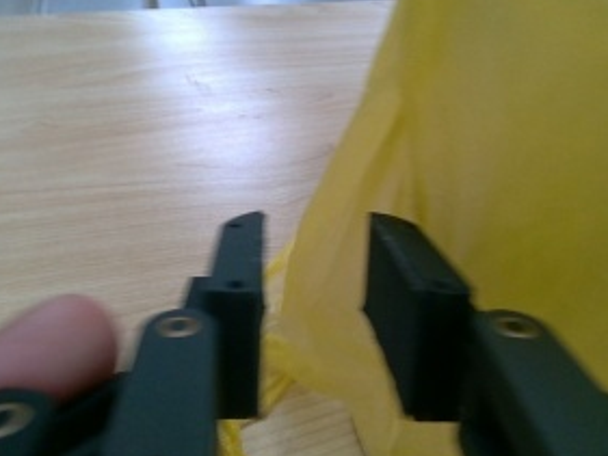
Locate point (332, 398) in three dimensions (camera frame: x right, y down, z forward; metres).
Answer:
(0.010, 0.065, 0.180)

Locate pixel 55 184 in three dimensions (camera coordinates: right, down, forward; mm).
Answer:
(-135, -23, 244)

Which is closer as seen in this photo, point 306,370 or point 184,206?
point 306,370

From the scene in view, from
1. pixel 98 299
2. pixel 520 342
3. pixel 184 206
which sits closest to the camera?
pixel 520 342

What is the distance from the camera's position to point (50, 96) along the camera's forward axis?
304 millimetres

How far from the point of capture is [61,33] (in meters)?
0.371

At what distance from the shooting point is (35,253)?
8.28 inches

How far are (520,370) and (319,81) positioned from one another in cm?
32.3

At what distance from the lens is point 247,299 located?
2.98 inches

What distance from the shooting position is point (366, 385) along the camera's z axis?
6.67 inches

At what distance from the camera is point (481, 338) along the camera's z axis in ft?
0.232

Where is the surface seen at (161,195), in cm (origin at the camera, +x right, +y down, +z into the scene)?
(-7.7, -1.8, 24.9)

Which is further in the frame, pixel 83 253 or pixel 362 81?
pixel 362 81

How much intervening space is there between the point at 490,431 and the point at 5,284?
20.3cm

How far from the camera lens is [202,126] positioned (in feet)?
0.976

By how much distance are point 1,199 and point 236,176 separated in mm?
124

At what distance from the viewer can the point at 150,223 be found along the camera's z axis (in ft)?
0.762

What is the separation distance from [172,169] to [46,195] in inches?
2.66

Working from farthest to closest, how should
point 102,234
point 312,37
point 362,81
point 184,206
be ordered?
point 312,37
point 362,81
point 184,206
point 102,234

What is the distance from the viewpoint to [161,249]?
0.728 feet

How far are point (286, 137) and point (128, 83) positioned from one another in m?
0.126

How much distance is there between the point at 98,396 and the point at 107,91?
30.0 cm

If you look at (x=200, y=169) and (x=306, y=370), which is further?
(x=200, y=169)
